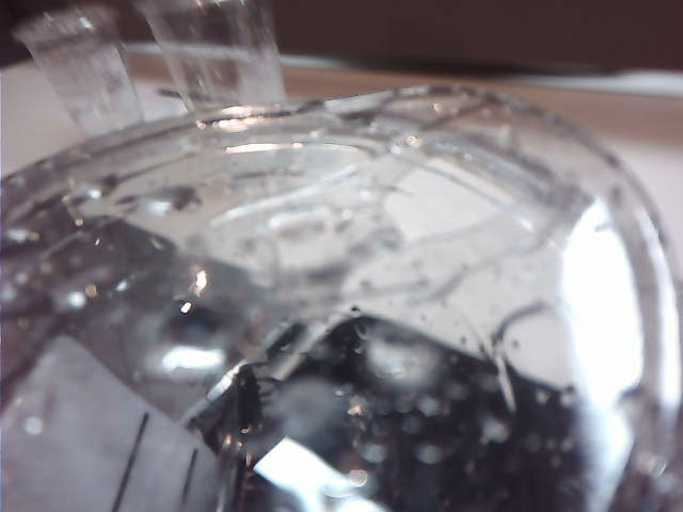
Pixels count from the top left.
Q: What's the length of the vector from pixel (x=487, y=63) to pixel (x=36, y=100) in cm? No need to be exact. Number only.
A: 64
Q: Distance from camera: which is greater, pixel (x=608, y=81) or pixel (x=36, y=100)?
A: pixel (x=36, y=100)
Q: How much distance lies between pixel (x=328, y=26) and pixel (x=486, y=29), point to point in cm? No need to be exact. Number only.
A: 20
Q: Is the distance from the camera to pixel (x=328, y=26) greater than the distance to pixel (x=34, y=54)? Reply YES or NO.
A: YES
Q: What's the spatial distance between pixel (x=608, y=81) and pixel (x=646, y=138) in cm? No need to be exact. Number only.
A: 12
